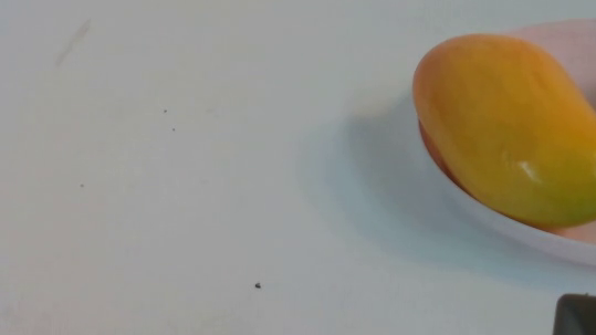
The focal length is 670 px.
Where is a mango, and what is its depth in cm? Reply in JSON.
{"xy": [516, 134], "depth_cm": 26.5}
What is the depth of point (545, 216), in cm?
26.6
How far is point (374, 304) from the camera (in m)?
0.28
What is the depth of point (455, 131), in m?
0.29
